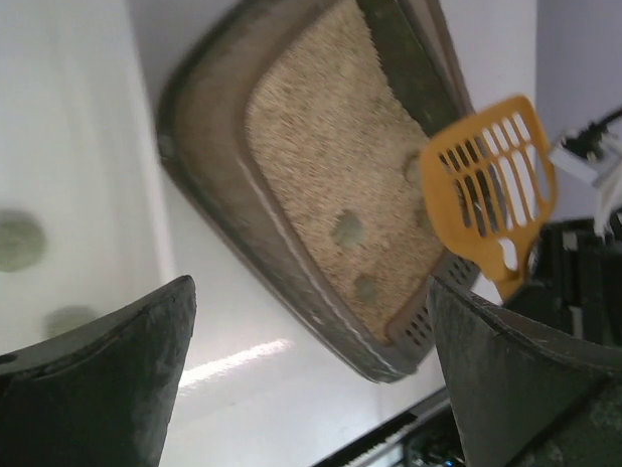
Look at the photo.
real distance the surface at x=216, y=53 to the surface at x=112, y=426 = 22.4 cm
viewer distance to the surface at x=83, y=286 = 27.8 cm
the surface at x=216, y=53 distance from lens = 24.7 cm
